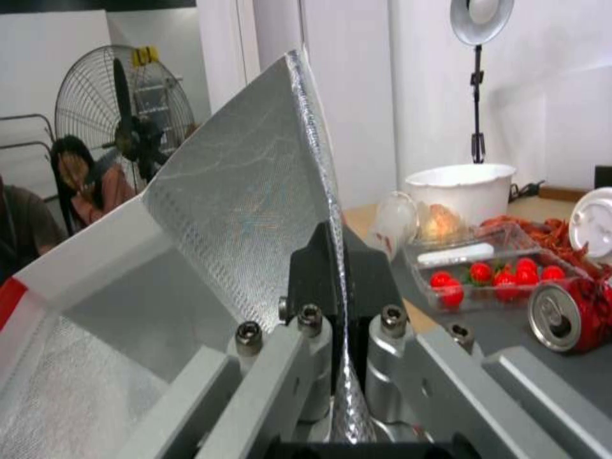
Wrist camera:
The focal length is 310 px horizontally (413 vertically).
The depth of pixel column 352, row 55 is 130.7 cm.
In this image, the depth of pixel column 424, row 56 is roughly 121.6 cm.
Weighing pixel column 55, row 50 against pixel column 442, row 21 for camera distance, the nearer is pixel column 442, row 21.
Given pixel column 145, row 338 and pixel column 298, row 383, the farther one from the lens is pixel column 145, row 338.
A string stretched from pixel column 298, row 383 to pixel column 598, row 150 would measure 92.9 cm.
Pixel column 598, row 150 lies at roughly 70.4 cm from the camera.
